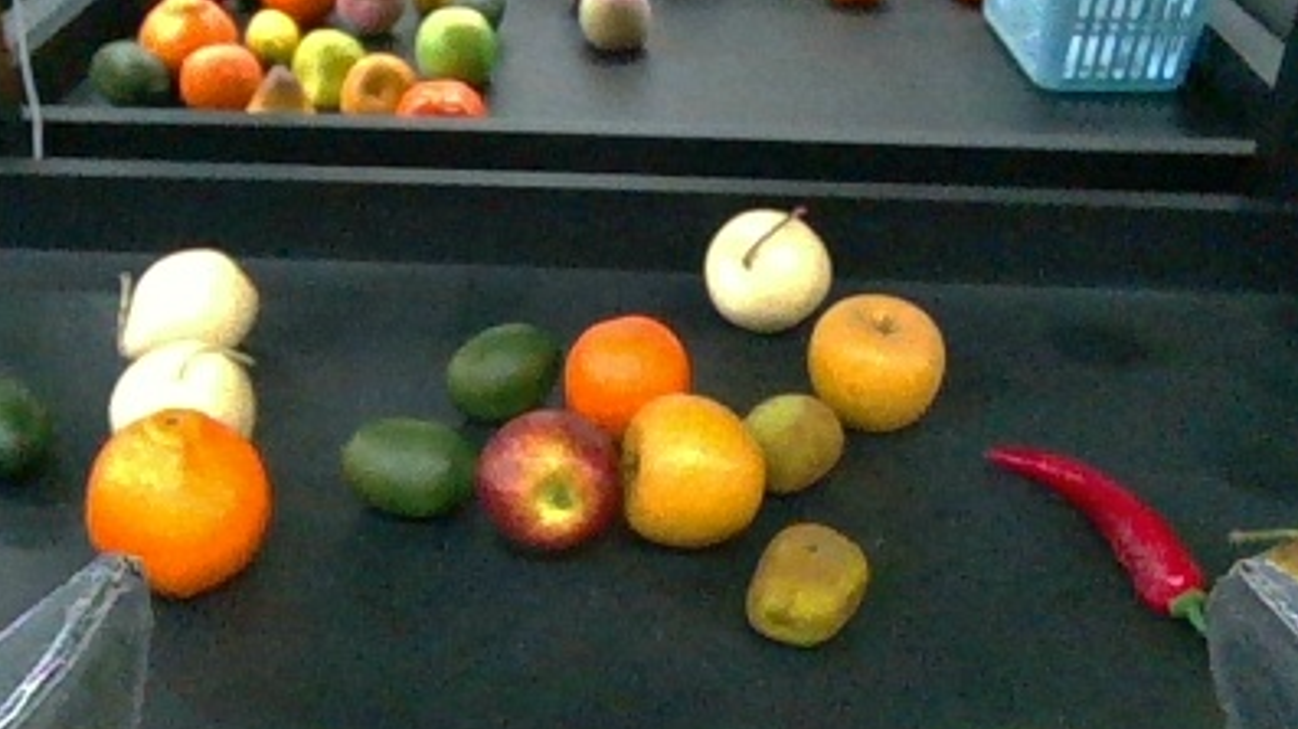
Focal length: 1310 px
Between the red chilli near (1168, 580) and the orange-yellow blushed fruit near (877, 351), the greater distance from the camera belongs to the orange-yellow blushed fruit.
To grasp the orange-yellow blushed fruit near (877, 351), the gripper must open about 0.086 m.
